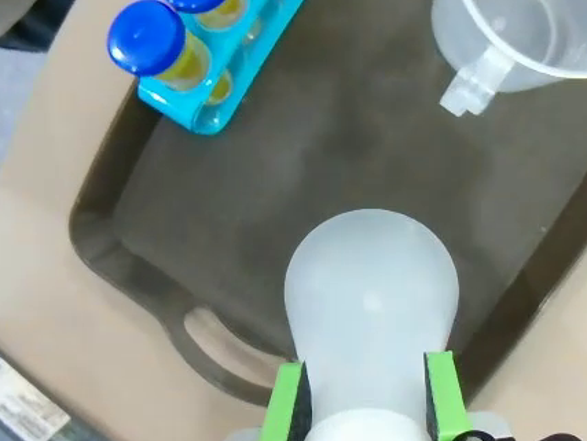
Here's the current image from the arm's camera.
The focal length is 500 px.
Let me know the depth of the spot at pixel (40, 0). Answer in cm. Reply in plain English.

The spot at pixel (40, 0) appears at a camera distance of 43.2 cm.

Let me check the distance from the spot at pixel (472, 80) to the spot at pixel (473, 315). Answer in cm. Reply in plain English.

The 3D distance between the spot at pixel (472, 80) and the spot at pixel (473, 315) comes to 17.1 cm.

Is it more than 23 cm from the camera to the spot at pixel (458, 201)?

Yes

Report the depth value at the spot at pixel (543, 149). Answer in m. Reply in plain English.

The distance from the camera to the spot at pixel (543, 149) is 0.286 m.

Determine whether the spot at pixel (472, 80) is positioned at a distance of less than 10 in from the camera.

Yes

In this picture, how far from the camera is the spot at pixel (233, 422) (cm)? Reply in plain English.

The spot at pixel (233, 422) has a depth from the camera of 35.6 cm.

